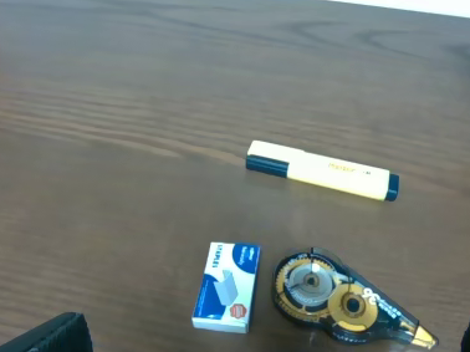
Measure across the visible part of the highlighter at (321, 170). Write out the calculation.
Actual span: about 11.7 cm
Opposite edges: (246, 153), (398, 188)
Apparent span = sqrt((398 - 246)^2 + (188 - 153)^2) = 156 px
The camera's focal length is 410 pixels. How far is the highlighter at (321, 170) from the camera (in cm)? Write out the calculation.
Depth = focal length * actual span / apparent span = 410 * 11.7 / 156 = 30.8 cm
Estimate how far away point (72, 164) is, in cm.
31.0
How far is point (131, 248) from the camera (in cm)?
26.2
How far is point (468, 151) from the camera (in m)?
0.35
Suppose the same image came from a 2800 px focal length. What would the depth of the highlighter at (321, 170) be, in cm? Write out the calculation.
Depth = focal length * actual span / apparent span = 2800 * 11.7 / 156 = 210.0 cm
